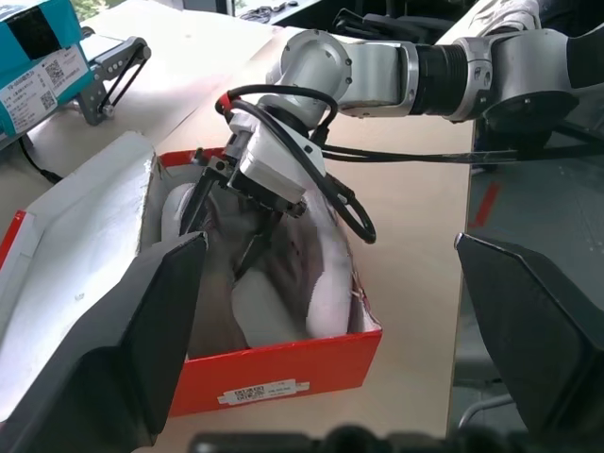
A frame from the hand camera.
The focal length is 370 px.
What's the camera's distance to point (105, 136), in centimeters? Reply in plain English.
Point (105, 136) lies at roughly 44.4 centimeters from the camera.
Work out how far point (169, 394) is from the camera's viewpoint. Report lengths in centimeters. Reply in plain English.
The distance between the lens and point (169, 394) is 7.7 centimeters.
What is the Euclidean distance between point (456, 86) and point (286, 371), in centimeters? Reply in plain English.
In the real scene, point (456, 86) and point (286, 371) are separated by 23.9 centimeters, point to point.
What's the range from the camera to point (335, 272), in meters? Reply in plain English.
In this image, the depth of point (335, 272) is roughly 0.241 meters.
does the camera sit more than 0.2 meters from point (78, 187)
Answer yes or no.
yes
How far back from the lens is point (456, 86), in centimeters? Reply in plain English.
Point (456, 86) appears at a camera distance of 28.2 centimeters.
